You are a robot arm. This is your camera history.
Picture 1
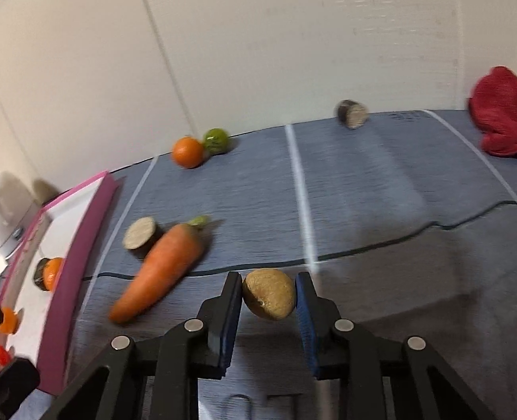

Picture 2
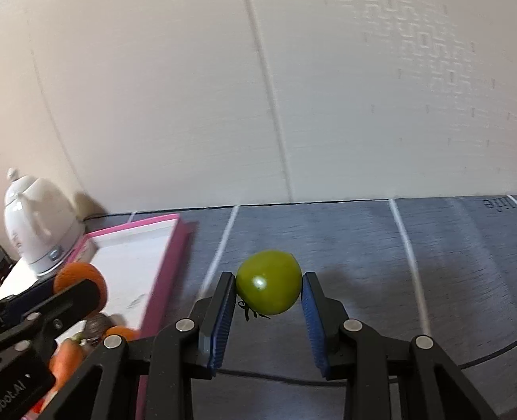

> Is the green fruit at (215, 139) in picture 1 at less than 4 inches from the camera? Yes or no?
no
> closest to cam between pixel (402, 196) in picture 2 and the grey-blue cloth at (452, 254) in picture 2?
the grey-blue cloth at (452, 254) in picture 2
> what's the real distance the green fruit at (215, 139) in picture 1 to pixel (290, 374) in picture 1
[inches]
9.7 inches
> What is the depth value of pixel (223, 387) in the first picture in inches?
4.2 inches
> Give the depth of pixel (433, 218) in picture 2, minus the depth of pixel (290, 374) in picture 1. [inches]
4.9 inches
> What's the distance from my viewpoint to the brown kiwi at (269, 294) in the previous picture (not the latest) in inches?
4.2 inches
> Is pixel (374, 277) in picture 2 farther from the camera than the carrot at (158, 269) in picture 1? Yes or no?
yes
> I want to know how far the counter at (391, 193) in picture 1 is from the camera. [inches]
6.8 inches
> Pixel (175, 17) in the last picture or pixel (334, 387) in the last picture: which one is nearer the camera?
pixel (334, 387) in the last picture
